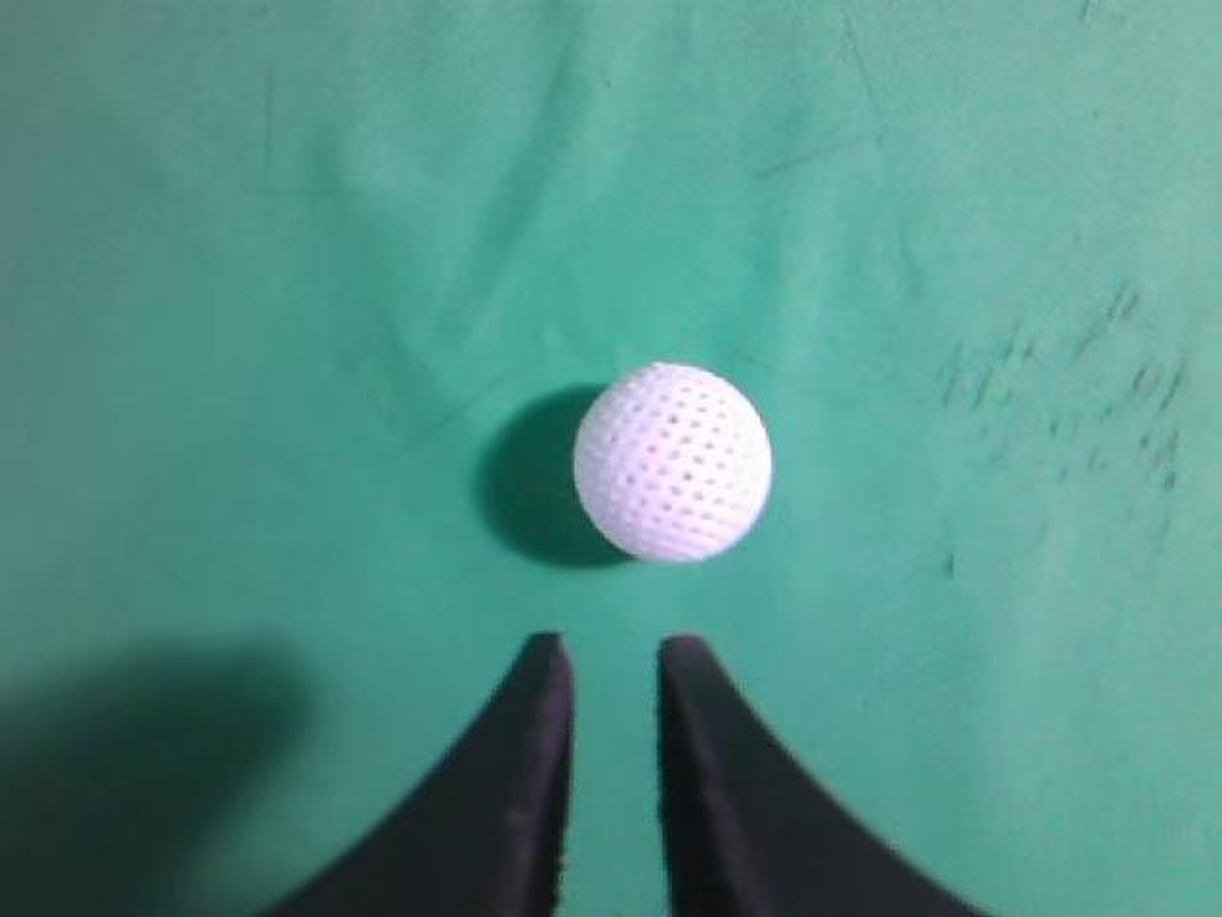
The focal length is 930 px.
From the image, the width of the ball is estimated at 4.0 centimetres.
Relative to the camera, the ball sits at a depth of 17.6 centimetres.
